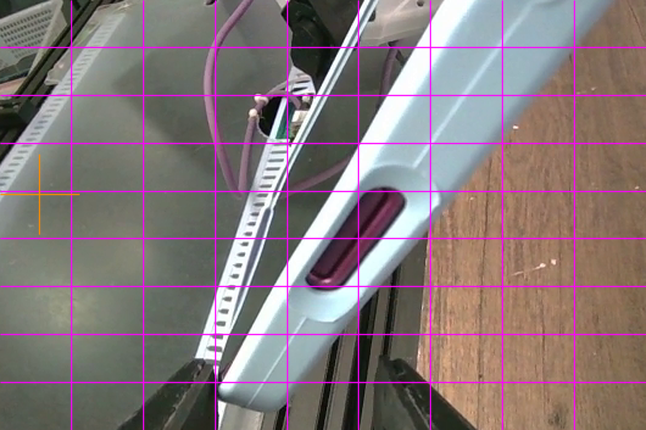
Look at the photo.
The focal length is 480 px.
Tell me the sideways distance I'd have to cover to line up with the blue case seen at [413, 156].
1.2 centimetres to the right.
